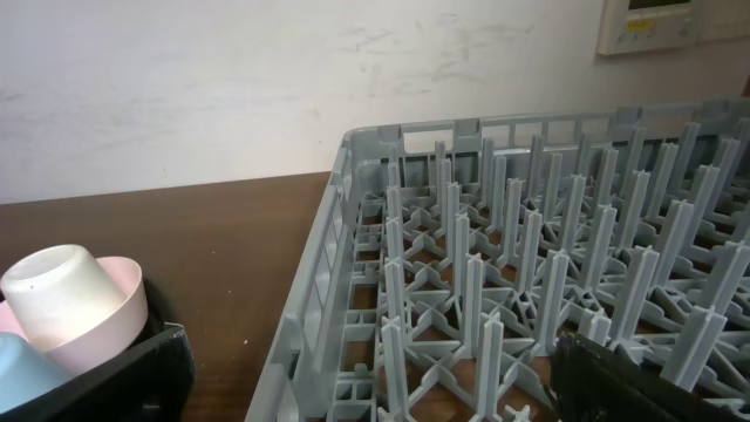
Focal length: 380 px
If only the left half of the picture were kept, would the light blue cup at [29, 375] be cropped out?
no

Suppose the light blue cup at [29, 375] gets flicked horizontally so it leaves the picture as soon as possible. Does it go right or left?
left

